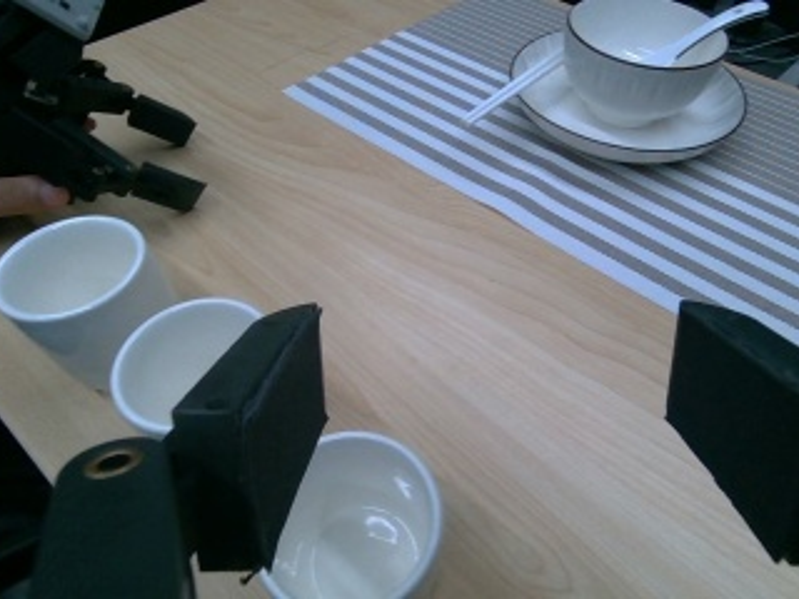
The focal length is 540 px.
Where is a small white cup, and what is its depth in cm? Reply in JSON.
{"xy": [178, 343], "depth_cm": 23.6}
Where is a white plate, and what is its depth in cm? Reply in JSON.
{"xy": [600, 143], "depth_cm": 37.8}
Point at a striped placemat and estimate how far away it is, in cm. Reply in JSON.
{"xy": [755, 228], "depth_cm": 37.1}
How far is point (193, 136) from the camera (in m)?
0.416
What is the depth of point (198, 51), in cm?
49.5
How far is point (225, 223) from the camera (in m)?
0.360
